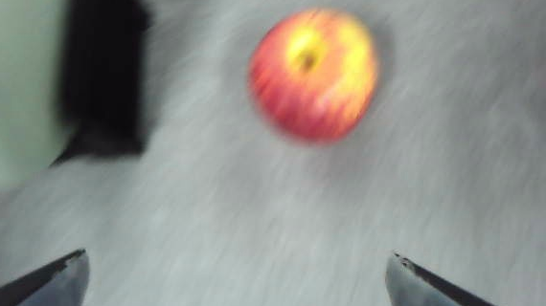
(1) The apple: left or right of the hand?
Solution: right
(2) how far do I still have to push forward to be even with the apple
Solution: about 13.5 centimeters
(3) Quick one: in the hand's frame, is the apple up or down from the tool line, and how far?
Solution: up 4.0 centimeters
